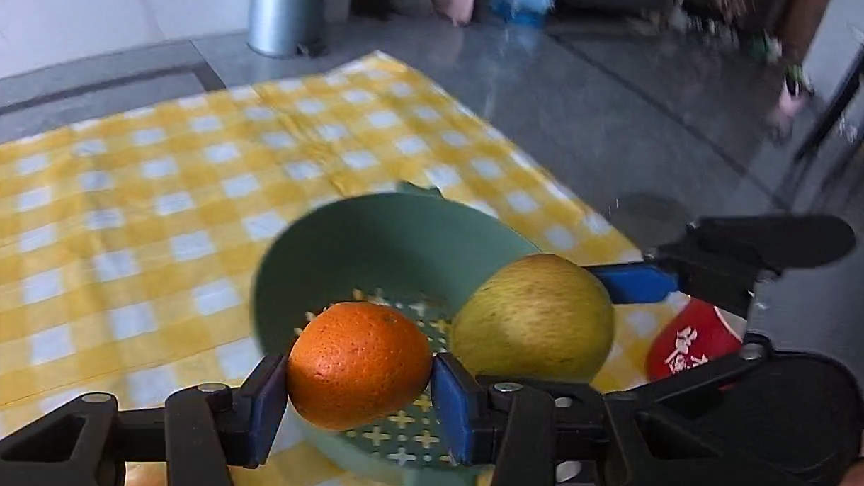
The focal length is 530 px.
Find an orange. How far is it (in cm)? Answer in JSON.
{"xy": [359, 364], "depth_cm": 13.4}
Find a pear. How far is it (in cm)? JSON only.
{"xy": [533, 319], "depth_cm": 17.1}
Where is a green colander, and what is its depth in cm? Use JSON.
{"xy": [362, 242], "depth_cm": 36.4}
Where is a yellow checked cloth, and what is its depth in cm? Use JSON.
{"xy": [44, 219], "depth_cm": 39.4}
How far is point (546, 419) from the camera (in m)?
0.088
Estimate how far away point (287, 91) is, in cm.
60.1
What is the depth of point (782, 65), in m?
3.510
